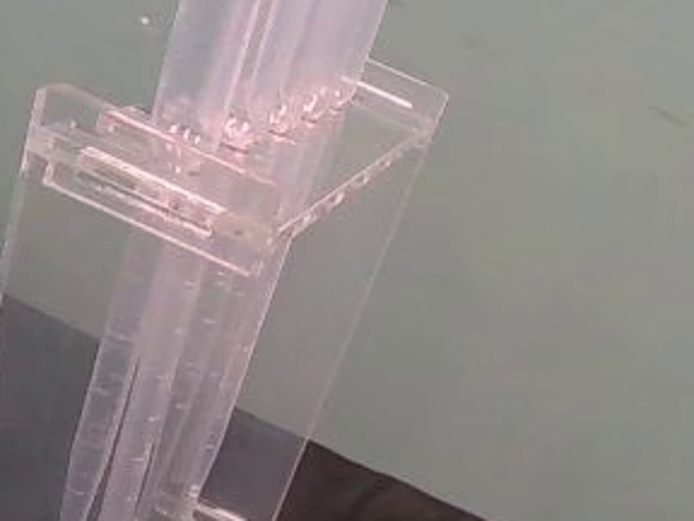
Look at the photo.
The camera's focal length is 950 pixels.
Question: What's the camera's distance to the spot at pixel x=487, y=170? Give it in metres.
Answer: About 0.739 m.

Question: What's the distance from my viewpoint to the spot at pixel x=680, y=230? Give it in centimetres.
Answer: About 70.0 cm.

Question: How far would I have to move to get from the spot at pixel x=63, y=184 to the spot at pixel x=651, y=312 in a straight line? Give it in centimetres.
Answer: About 63.2 cm.

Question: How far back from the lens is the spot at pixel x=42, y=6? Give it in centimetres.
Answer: About 82.0 cm.

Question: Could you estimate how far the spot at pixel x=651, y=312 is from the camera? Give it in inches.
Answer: About 28.5 in.

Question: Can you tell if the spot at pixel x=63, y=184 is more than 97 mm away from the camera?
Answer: Yes.

